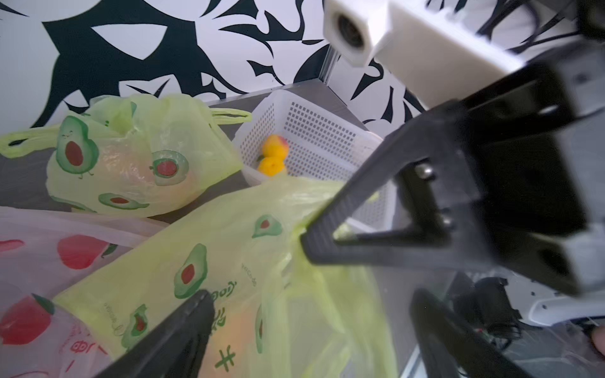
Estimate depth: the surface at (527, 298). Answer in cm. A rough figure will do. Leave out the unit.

33

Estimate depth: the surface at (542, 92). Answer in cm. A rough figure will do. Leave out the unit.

6

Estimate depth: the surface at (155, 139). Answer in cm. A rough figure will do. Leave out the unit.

27

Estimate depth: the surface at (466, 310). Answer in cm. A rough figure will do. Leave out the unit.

43

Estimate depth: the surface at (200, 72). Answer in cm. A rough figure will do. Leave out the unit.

54

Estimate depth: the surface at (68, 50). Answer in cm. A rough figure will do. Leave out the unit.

37

